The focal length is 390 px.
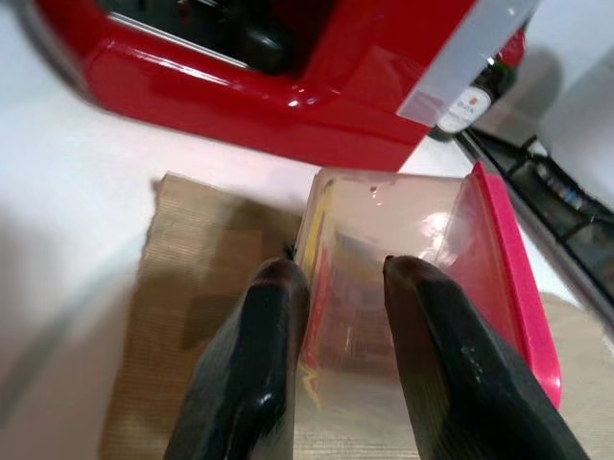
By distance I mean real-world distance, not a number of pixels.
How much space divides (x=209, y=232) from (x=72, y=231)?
0.183 feet

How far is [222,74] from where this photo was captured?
20.7 cm

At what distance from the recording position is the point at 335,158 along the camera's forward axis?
0.262m

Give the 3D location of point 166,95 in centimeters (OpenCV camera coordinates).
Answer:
(-7.4, -7.0, 20.0)

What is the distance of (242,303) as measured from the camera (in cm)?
7.4

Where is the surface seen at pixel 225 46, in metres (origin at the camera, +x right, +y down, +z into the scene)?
(-0.051, -0.112, 0.235)

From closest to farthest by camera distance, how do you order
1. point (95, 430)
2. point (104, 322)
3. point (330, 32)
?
point (95, 430) → point (104, 322) → point (330, 32)

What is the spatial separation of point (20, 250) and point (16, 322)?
0.029 m

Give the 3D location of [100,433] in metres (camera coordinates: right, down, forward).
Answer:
(-0.063, 0.060, 0.116)

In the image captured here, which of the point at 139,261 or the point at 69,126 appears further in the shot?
the point at 69,126

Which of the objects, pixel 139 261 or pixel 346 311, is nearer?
pixel 346 311

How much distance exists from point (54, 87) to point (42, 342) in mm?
147

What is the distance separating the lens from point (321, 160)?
0.260 metres

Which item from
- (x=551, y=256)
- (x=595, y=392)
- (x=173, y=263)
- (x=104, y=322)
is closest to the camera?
(x=104, y=322)

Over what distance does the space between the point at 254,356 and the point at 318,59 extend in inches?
7.45

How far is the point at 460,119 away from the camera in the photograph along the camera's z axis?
41.4 centimetres

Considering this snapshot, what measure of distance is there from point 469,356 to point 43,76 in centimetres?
24.7

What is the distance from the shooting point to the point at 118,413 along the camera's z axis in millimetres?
121

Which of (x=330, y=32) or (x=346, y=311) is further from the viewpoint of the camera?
(x=330, y=32)

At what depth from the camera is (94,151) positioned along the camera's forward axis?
0.622 ft

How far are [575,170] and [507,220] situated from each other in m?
0.350

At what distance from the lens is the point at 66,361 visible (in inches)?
4.92

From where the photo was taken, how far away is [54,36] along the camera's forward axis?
0.640 ft
